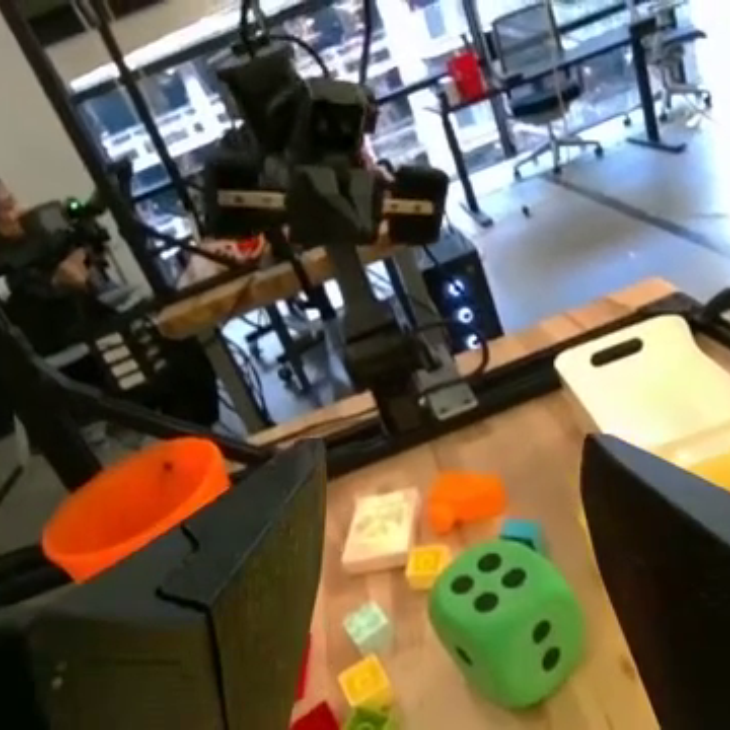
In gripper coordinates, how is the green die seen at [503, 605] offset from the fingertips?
right: 5.4cm, down: 24.0cm, forward: 24.6cm
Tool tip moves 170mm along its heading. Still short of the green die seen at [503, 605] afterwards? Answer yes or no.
yes
